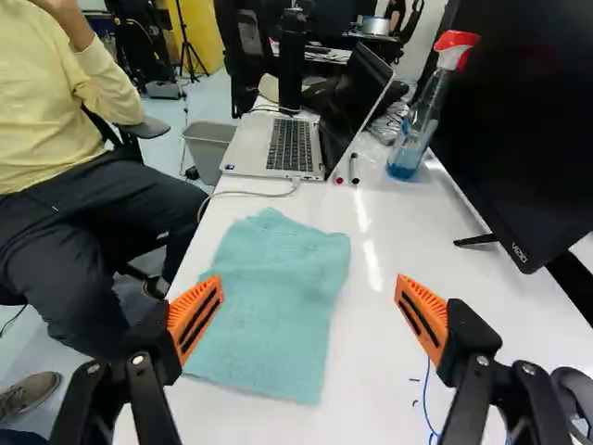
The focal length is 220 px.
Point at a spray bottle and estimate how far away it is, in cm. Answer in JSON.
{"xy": [414, 133], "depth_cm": 45.6}
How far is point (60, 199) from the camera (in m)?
0.559
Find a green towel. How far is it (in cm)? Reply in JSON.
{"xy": [269, 297], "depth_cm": 26.2}
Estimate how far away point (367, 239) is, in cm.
38.2
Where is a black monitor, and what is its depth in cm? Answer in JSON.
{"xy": [527, 131], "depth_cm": 31.2}
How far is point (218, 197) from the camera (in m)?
0.416
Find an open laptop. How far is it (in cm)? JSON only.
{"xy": [289, 144], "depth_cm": 55.8}
